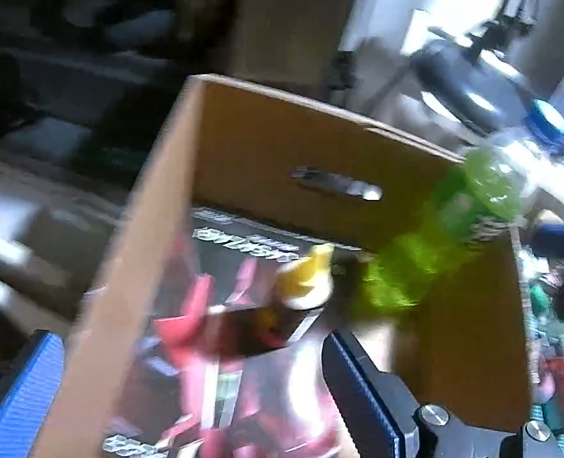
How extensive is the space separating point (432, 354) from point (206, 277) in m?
0.22

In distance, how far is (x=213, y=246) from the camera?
1.202ft

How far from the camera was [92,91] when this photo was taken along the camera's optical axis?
1.583 ft

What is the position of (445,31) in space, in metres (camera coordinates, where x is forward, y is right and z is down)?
(0.424, 0.218, -0.241)

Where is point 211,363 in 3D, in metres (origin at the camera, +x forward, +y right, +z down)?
(0.322, -0.057, 0.116)

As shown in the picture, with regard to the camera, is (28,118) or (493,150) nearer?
(493,150)

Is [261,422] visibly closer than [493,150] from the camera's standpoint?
No

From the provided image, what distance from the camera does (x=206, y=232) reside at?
0.37 meters

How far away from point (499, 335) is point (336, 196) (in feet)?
0.58

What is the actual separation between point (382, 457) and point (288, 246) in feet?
0.99

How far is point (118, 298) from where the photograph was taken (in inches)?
8.60

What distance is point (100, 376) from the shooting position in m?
0.22

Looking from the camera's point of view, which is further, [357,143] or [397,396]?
[357,143]

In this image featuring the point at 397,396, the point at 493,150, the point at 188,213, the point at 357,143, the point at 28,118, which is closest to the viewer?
the point at 397,396

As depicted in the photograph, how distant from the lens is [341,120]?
278 mm

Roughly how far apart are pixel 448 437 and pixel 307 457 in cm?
27.2

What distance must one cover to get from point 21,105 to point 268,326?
18.99 inches

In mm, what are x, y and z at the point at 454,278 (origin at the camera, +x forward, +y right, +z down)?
(326, 154, 43)

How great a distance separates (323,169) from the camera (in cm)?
31.8

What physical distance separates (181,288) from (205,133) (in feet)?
0.46

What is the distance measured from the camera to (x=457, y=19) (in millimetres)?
412

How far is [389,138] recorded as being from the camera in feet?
0.93

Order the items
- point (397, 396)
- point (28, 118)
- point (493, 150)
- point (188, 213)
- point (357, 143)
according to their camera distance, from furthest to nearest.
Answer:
1. point (28, 118)
2. point (188, 213)
3. point (357, 143)
4. point (493, 150)
5. point (397, 396)
